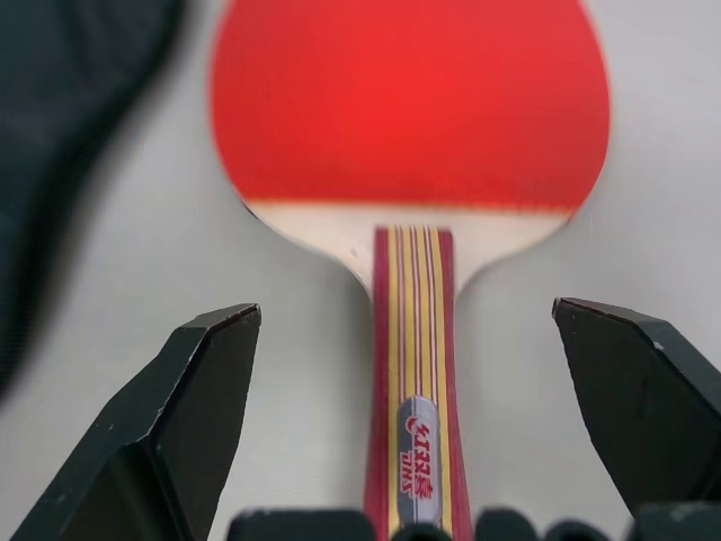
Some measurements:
Estimate the distance from the camera to the surface at (530, 178). Reply in plain English. Answer: Roughly 15.4 centimeters.
please estimate depth for the surface at (660, 453)
Reply in plain English. Answer: Around 6.8 centimeters.
How far does the surface at (390, 416) lie from the point of view of this shot? Reply in plain English. Answer: Estimated at 12.7 centimeters.
How far from the camera would you say the surface at (89, 304) is? Reply in plain English. Answer: 14.3 centimeters.
Is the separation between the surface at (214, 27) and the camera under 7.2 centimeters? (yes/no) Answer: no
Is the surface at (265, 83) nearer to the point the photo was taken from than the surface at (415, 292)? (yes/no) Answer: no
how far is the surface at (415, 292) from the surface at (265, 83) in real life
Reply in plain English. Answer: I get 9.4 centimeters.
